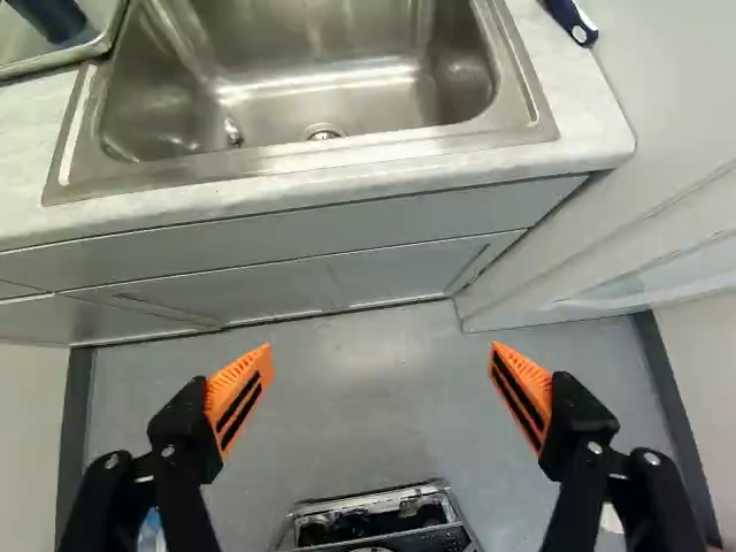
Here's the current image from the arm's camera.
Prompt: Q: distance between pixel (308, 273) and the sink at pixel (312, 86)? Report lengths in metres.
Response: 0.411 metres

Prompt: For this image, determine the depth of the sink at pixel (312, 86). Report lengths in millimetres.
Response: 603 millimetres

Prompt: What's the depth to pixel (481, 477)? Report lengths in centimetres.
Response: 98.7 centimetres

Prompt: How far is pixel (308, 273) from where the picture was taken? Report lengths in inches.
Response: 23.4 inches

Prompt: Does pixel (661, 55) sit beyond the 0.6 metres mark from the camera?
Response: no

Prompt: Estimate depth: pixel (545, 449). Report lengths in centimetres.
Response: 11.9 centimetres

